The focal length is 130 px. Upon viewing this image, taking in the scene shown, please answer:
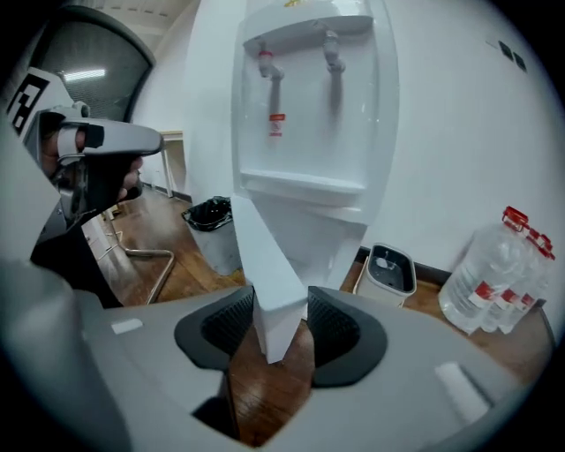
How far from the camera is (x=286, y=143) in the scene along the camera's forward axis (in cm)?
22.5

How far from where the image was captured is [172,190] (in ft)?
5.066

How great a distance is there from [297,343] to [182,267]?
0.603 meters

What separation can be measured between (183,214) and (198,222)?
7.9cm

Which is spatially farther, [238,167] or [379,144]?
[238,167]

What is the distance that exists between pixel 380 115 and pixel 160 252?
972mm

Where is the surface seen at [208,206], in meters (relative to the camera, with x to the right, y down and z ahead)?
(-0.332, -0.074, 0.559)

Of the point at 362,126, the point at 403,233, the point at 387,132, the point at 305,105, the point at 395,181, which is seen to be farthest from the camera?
the point at 403,233

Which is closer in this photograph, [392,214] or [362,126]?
[362,126]

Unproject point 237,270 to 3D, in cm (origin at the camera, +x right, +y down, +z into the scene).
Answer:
(-19.7, 21.8, 56.4)

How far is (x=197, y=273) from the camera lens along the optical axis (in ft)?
1.757

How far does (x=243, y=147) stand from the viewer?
0.250 metres

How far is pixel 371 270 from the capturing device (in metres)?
0.417

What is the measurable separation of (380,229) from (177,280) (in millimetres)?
912

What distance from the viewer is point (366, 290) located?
1.122 feet

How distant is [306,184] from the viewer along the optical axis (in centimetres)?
19.0

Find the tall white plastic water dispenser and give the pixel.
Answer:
(309, 116)

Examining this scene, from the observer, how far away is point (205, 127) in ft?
1.665
